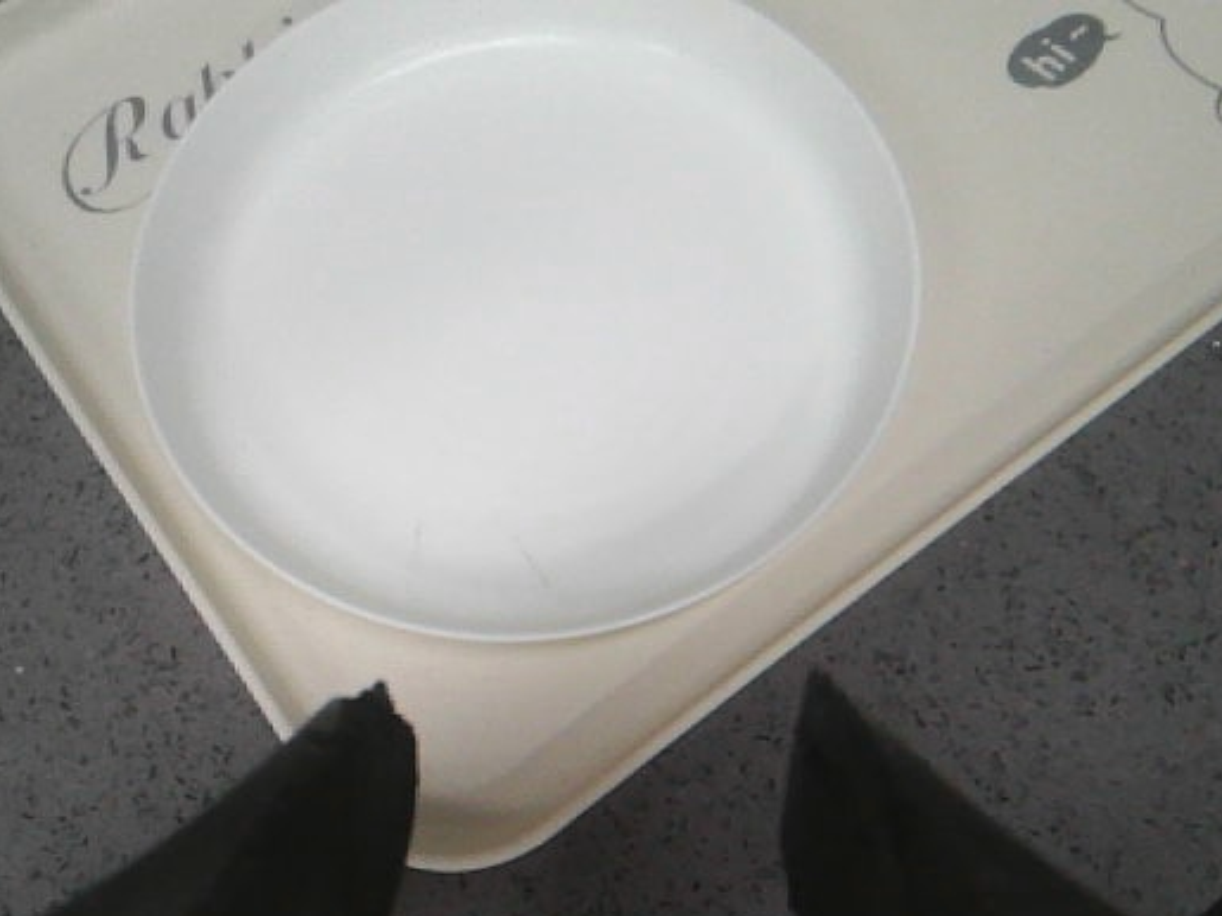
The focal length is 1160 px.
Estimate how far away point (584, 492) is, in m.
0.273
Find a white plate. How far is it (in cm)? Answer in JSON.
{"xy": [525, 295], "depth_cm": 29.2}
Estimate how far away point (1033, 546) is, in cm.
26.5
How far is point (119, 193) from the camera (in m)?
0.309
